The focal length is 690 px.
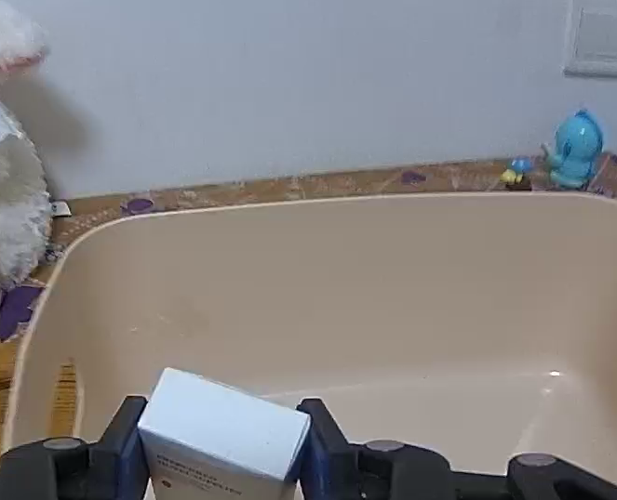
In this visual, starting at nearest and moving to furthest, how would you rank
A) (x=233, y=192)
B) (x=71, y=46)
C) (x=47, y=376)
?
(x=47, y=376)
(x=71, y=46)
(x=233, y=192)

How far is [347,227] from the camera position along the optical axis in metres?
0.351

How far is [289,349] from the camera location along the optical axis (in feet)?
1.245

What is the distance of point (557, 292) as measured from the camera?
1.262 ft

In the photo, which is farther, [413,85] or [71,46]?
[413,85]

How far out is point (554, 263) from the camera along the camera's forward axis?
37.7cm

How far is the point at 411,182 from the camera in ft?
2.110

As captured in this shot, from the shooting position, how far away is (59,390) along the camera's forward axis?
0.279 metres

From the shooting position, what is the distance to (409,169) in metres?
0.666

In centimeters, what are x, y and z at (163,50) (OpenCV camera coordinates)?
(-12.0, -16.8, 55.8)

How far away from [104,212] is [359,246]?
11.99 inches

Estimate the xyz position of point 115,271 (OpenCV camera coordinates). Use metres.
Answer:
(-0.093, 0.011, 0.328)

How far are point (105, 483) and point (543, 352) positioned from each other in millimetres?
350

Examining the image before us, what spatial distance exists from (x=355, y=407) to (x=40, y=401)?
0.194 m

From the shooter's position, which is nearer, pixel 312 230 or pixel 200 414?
pixel 200 414

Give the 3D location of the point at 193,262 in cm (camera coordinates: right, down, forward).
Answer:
(-5.7, 0.6, 34.3)

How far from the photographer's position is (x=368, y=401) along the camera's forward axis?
38.7cm

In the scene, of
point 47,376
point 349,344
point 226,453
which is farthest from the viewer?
point 349,344

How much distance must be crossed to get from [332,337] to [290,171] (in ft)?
0.971

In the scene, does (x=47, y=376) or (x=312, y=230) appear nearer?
(x=47, y=376)

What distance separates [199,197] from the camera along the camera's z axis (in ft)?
1.995

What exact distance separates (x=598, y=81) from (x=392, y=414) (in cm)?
49.0

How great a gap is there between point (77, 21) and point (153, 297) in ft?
0.977
